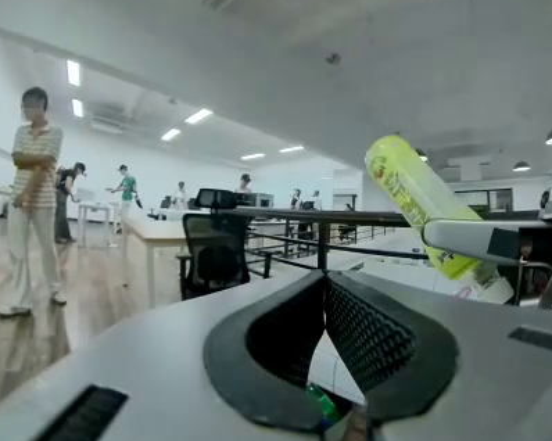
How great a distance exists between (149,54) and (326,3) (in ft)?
7.400

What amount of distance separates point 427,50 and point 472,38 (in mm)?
761

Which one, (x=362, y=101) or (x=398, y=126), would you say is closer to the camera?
(x=362, y=101)

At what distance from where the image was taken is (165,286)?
2.525 meters

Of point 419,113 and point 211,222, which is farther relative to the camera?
point 419,113

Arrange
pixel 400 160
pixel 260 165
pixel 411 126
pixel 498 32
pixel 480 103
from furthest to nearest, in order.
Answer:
pixel 260 165
pixel 411 126
pixel 480 103
pixel 498 32
pixel 400 160

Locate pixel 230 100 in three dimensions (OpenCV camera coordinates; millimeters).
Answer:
(-640, -1498, 2439)

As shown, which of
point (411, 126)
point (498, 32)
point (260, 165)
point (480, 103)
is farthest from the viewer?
point (260, 165)

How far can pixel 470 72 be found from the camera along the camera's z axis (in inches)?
81.67

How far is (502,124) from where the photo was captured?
297.1cm

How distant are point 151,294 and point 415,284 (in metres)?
1.667

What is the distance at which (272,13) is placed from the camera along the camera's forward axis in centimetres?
202.7

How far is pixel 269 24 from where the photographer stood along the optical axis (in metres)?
2.238

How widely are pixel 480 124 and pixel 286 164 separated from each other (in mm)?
5440

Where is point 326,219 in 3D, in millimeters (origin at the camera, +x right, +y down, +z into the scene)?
(346, 2, 1438)

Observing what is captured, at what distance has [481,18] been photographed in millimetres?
1086

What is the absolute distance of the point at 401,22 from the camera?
1.711 m

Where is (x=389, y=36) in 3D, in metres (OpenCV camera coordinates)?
(1.570, -2.666, 2.007)

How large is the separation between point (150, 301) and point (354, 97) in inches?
181.76

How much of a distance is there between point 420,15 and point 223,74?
283.6 centimetres

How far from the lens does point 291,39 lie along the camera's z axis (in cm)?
248.1

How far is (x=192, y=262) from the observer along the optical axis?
1.577 m

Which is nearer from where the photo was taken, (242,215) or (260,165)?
(242,215)
